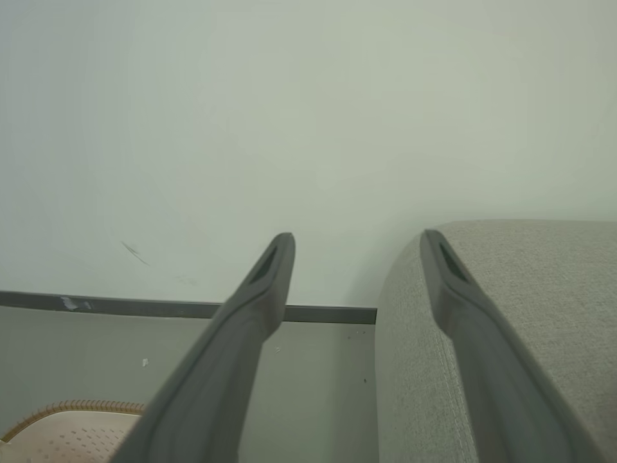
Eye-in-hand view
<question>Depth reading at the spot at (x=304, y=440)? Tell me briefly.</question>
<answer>The spot at (x=304, y=440) lies at roughly 49.4 cm from the camera.</answer>
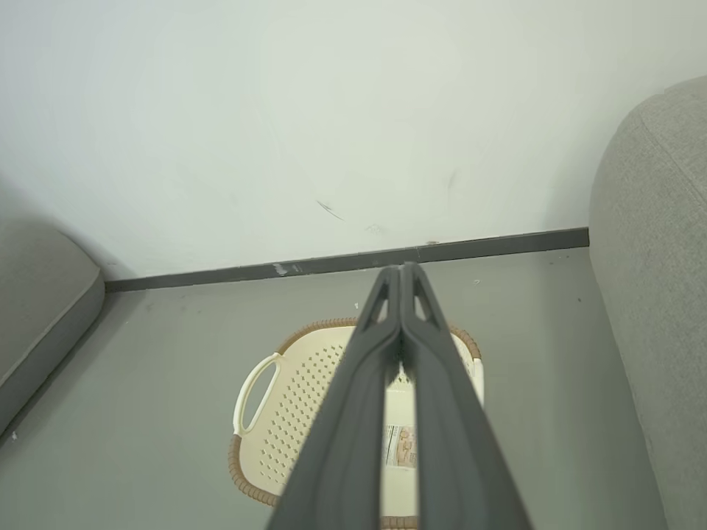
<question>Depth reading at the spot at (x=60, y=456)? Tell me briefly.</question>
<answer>The spot at (x=60, y=456) lies at roughly 74.9 cm from the camera.</answer>
